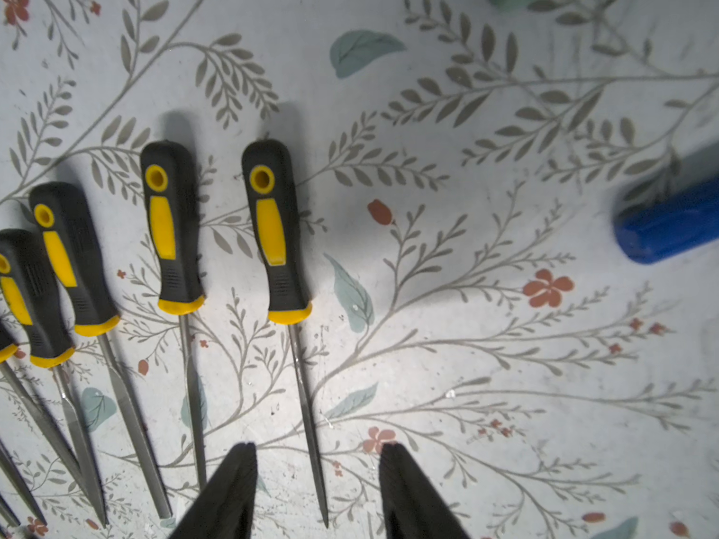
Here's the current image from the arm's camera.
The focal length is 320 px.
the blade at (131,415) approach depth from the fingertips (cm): 5.5
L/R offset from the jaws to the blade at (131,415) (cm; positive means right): -10.0
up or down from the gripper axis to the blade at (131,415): down
